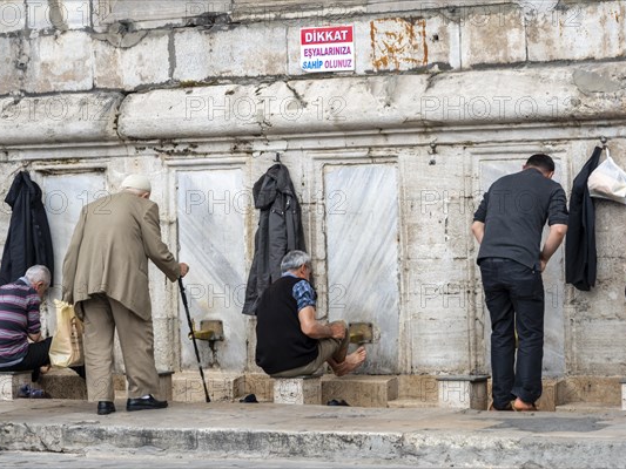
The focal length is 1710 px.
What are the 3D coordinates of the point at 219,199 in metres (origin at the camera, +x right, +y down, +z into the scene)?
(-0.71, -0.26, 12.93)

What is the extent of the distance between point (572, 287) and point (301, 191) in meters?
2.15

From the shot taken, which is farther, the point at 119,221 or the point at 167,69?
the point at 167,69

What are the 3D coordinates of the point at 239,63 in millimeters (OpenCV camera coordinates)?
(-560, -1292, 12910)

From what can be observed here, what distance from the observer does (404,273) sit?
12364mm

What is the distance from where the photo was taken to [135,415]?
10.9m

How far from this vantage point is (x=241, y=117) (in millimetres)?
12684

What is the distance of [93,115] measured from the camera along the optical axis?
1314 cm

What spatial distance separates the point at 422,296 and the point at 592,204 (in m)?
1.41

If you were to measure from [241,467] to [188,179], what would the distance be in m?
3.91

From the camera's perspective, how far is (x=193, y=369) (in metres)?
13.0

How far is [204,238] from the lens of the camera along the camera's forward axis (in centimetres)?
1299

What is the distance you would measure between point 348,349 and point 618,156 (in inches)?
94.6

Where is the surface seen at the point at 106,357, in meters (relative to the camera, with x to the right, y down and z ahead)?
(-1.35, 0.80, 11.16)

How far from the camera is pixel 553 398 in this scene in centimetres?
1171

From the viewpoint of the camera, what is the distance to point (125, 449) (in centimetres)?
1025

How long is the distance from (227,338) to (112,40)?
250 cm

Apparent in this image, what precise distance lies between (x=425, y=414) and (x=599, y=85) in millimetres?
2760

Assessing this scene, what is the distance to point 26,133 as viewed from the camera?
43.8 ft
